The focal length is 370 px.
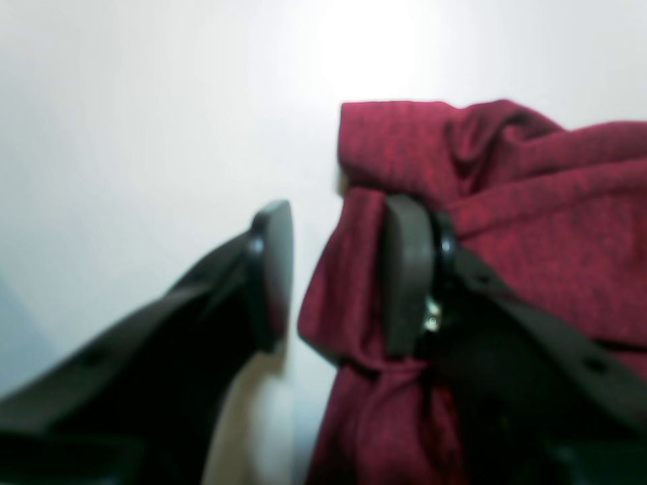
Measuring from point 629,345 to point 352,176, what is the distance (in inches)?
3.63

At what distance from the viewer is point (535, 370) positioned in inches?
2.35

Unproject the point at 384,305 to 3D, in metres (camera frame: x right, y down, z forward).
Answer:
(0.017, 0.017, 0.098)

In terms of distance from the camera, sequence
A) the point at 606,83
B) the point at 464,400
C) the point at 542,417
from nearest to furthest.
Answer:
the point at 542,417 → the point at 464,400 → the point at 606,83

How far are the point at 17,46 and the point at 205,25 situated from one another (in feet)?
0.220

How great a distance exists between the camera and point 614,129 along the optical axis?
9.8 centimetres

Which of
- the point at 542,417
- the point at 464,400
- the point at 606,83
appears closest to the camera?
the point at 542,417

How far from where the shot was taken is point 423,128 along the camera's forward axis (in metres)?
0.104

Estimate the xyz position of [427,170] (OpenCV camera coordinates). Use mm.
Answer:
(29, -20, 102)

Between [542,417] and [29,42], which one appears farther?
[29,42]

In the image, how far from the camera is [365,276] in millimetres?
101

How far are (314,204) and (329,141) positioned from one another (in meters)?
0.022

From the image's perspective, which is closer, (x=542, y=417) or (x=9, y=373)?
(x=542, y=417)

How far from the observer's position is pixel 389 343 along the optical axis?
9.6 centimetres

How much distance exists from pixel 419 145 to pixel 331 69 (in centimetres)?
4.5

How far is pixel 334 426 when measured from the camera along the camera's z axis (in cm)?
10.6

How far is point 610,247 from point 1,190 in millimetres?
198

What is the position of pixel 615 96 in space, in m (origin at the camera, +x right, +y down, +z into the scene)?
(0.098, -0.049, 0.118)

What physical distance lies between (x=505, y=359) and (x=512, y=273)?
0.132ft

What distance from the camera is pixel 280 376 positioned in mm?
124

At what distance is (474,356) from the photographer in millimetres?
78

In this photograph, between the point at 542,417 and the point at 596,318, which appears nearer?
the point at 542,417

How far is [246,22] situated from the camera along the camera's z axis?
127mm
